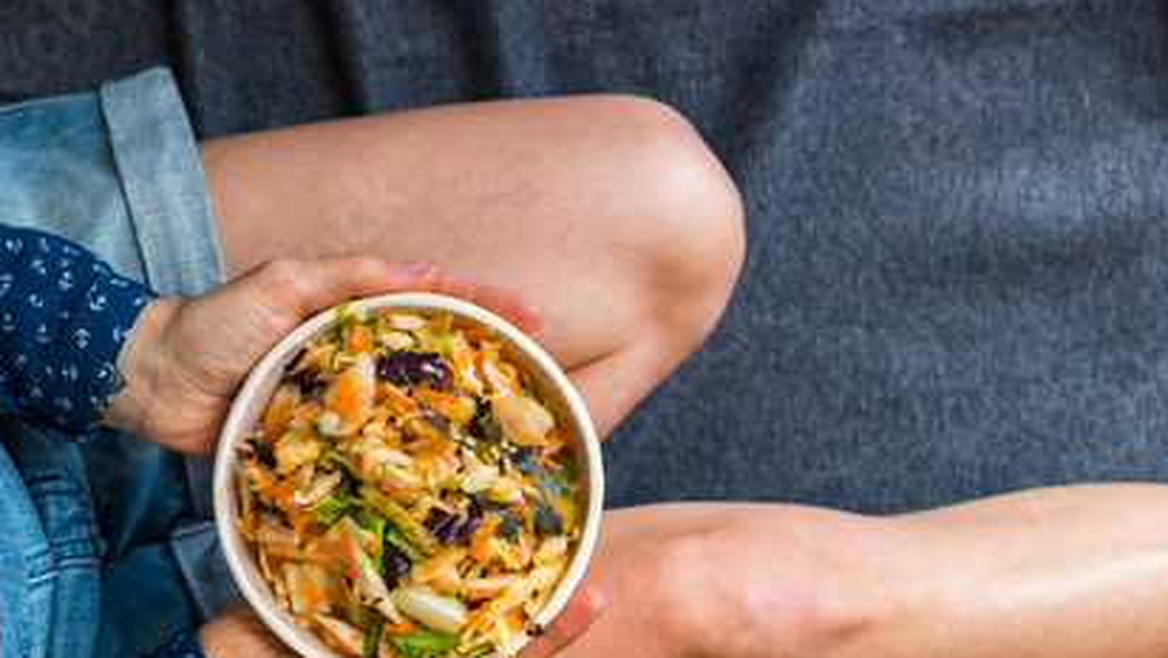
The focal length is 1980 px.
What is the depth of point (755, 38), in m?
1.118
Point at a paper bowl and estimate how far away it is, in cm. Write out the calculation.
Location: (259, 401)
Edge pixels: (228, 557), (579, 398)
Apparent size = sqrt((579 - 228)^2 + (557 - 398)^2) = 385 px
Actual size: about 14.9 cm
Distance from the camera = focal length * actual size / apparent size = 1980 * 14.9 / 385 = 76.6 cm
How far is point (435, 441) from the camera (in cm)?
74.6
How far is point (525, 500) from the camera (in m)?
0.762
